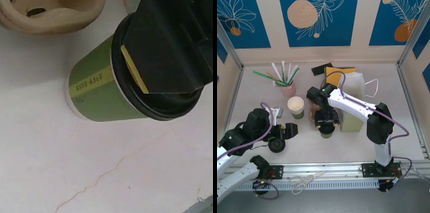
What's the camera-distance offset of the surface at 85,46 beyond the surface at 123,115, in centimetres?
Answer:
Relative to the camera, the surface at 85,46 is deeper than the surface at 123,115 by 8.9 centimeters.
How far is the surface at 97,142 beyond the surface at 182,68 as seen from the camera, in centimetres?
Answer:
Behind the surface at 182,68, at a greater camera distance, sits the surface at 97,142, by 16.7 centimeters.
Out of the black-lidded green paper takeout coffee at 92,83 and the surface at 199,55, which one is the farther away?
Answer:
Comparing the surface at 199,55 and the black-lidded green paper takeout coffee at 92,83, the more distant object is the black-lidded green paper takeout coffee at 92,83.
